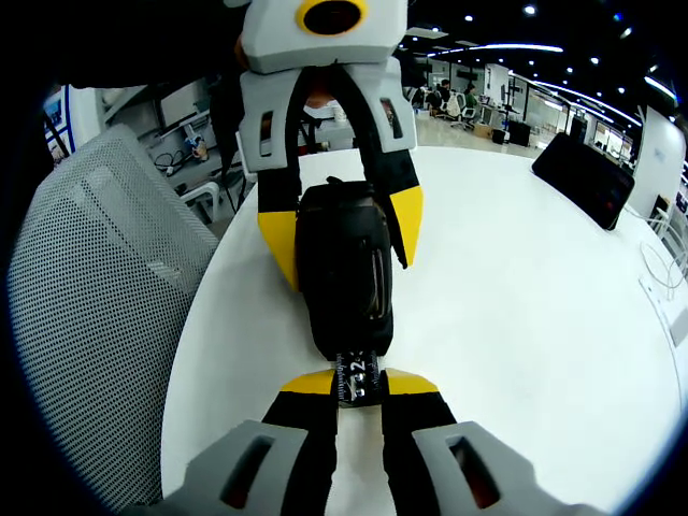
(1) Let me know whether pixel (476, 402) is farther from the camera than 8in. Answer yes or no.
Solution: no
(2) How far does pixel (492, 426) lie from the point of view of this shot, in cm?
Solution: 8.8cm
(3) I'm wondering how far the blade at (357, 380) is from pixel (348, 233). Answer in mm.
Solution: 76mm
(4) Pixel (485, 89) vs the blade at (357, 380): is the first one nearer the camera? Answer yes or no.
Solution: no
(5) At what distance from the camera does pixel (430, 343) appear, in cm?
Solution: 13.4cm
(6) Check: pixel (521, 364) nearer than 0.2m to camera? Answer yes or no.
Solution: yes
